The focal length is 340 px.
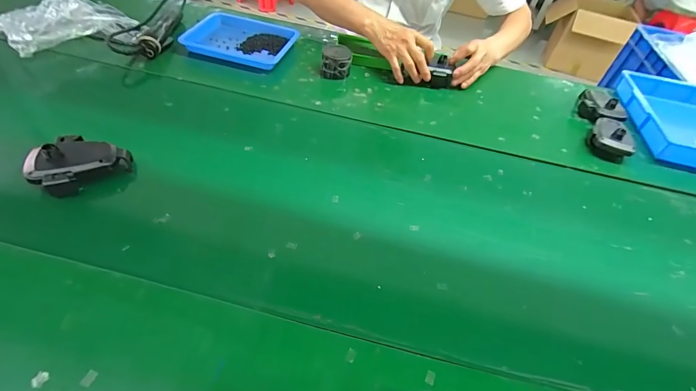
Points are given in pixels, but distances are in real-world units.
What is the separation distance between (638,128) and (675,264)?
0.33m

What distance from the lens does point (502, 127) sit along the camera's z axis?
2.214ft

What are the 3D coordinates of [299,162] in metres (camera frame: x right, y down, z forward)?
(-0.078, -0.053, 0.557)

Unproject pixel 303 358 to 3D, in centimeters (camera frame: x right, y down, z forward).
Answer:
(-4.4, 16.2, 34.2)

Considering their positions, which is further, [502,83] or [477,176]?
[502,83]

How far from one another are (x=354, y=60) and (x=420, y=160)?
1.087ft

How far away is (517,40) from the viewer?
86.0 cm

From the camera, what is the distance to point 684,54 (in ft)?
3.58

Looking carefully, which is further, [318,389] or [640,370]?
[640,370]

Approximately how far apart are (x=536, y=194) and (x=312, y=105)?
0.42 m

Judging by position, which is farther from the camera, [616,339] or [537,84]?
[537,84]

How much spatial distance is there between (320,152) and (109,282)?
339 millimetres

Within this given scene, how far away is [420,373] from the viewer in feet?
1.13

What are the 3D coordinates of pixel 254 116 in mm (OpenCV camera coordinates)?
(-165, -140, 612)

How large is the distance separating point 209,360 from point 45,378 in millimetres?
135

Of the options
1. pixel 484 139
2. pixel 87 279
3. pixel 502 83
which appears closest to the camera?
pixel 87 279

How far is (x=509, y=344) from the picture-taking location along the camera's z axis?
389 mm

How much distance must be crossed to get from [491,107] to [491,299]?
44.5 centimetres

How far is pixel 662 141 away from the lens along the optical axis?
0.63 meters

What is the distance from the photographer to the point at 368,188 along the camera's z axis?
0.53 meters

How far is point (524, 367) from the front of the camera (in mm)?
373

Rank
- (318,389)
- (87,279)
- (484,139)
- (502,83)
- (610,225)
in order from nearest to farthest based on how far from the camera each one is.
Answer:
(318,389), (87,279), (610,225), (484,139), (502,83)

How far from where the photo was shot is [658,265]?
0.49 m
